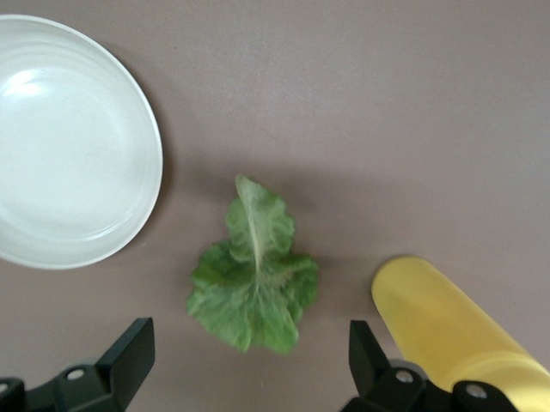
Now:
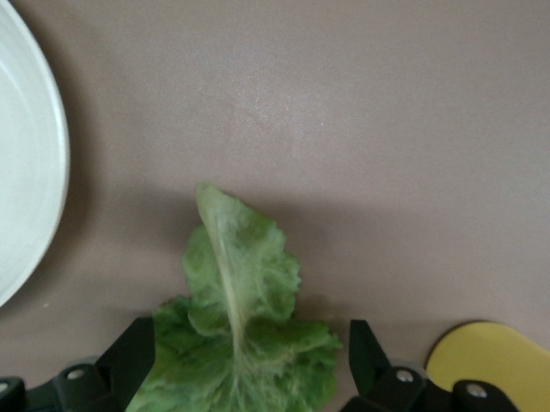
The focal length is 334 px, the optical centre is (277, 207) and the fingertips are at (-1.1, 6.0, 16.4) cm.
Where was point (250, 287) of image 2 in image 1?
[265, 233]
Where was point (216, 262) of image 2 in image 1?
[247, 218]
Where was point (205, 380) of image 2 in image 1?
[240, 286]
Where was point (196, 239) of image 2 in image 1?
[234, 205]
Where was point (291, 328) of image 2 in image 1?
[289, 257]
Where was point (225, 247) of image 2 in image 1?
[252, 210]
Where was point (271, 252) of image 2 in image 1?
[278, 213]
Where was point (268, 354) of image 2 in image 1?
[275, 271]
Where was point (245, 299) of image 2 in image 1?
[262, 240]
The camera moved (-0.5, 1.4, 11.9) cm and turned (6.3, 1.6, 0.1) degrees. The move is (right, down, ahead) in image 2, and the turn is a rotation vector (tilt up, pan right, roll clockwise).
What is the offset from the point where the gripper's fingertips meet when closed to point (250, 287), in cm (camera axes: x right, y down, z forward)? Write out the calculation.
Match in image 1: (265, 233)
Lens distortion: small, but there's too little parallax to triangulate reliably
Depth by eye: about 16.7 cm
Right of the camera = (x - centre x) * depth / focal length = (250 - 277) * 16.7 / 334 = -1.3 cm
Down from the camera = (y - centre y) * depth / focal length = (287 - 207) * 16.7 / 334 = 4.0 cm
From the fingertips = (right, down, depth) - fingertips = (-1.3, 4.0, 16.7) - (-1.1, 6.0, 16.4) = (-0.2, -2.0, 0.3) cm
If I closed now, would that point be between the fingertips? no
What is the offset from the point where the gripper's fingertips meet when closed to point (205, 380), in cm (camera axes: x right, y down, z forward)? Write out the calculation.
Match in image 1: (240, 286)
Lens distortion: small
With the camera's turn undone = (240, 286) rotated by (-6.3, -1.6, -0.1) degrees = (229, 326)
Shift in y = 326 - 380 = -54 px
Pixels from centre = 326 - 207 = 119 px
Depth = (focal length * move down - pixels from centre * move ahead) / shift = (334 * 1.4 - 119 * 11.9) / (-54) = (467.6 - 1416.1) / (-54) = -948.5 / (-54) = 17.6 cm
Right of the camera = (x - centre x) * depth / focal length = (205 - 277) * 17.6 / 334 = -3.8 cm
Down from the camera = (y - centre y) * depth / focal length = (380 - 207) * 17.6 / 334 = 9.1 cm
From the fingertips = (right, down, depth) - fingertips = (-3.8, 9.1, 17.6) - (-1.1, 6.0, 16.4) = (-2.7, 3.1, 1.2) cm
If I closed now, would that point be between the fingertips? no
